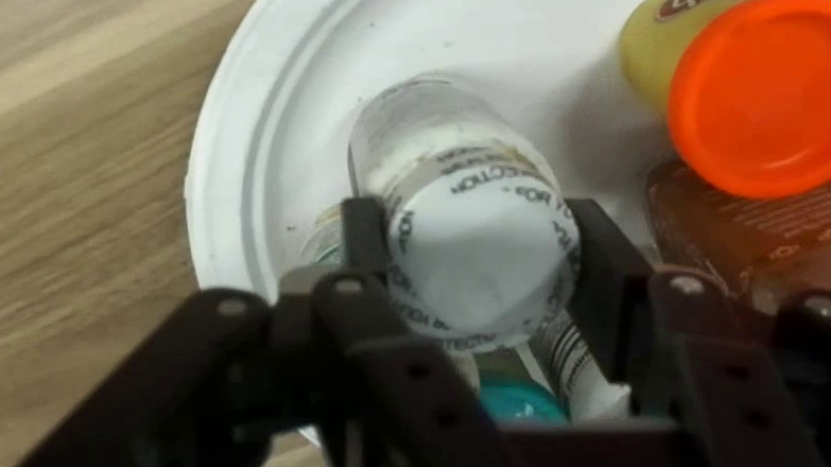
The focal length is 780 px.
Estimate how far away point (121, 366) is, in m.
0.10
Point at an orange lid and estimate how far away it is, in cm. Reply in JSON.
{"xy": [781, 82], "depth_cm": 18.4}
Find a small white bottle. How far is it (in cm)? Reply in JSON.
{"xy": [484, 249], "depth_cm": 15.1}
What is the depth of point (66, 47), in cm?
23.3
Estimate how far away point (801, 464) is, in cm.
8.0
